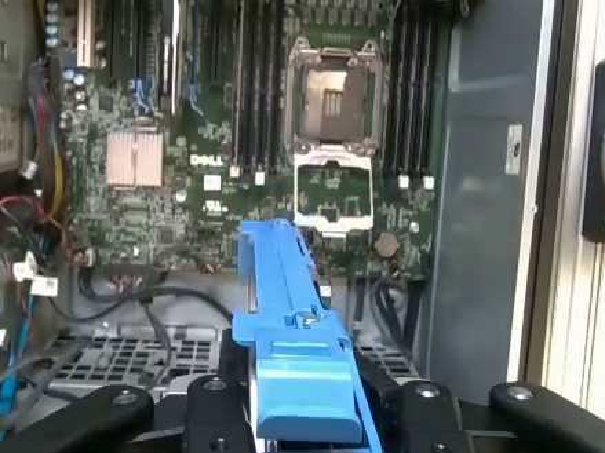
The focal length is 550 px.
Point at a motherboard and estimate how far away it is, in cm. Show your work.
Pixel: (244, 58)
Edge pixels: (62, 90), (441, 90)
Apparent span = 441 - 62 = 379 px
Physical span ≈ 31.0 cm
Distance from the camera = focal length × physical span / apparent span = 550 × 31.0 / 379 = 45.0 cm
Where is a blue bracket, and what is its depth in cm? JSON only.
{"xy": [312, 393], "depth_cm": 11.3}
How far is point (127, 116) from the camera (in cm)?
44.7
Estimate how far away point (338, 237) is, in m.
0.462
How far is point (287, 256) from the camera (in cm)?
19.9
